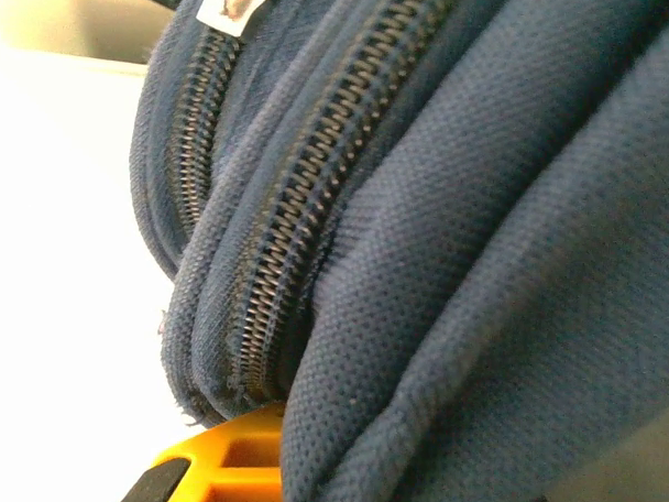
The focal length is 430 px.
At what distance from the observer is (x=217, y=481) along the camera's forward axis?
2.29 inches

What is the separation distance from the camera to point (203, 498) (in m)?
0.055

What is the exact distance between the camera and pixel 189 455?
0.209 feet

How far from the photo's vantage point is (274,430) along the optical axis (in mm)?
71

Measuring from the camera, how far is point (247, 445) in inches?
2.74
